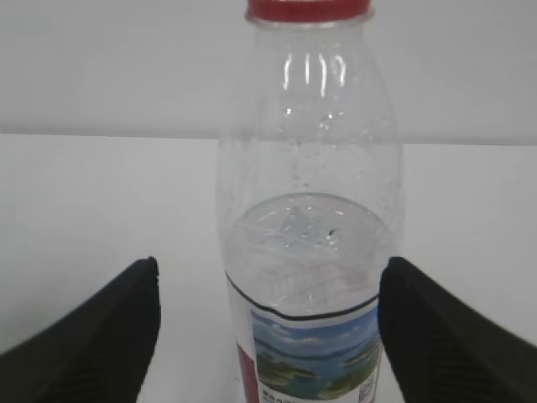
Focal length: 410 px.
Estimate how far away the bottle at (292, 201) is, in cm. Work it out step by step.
Actual size ≈ 16.4 cm
Opposite edges: (217, 201), (402, 201)
Size in pixels = 402 - 217 = 185 px
Distance = focal length × actual size / size in pixels = 410 × 16.4 / 185 = 36.3 cm
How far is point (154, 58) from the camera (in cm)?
43.4
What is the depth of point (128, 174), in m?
0.42
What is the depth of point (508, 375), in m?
0.07
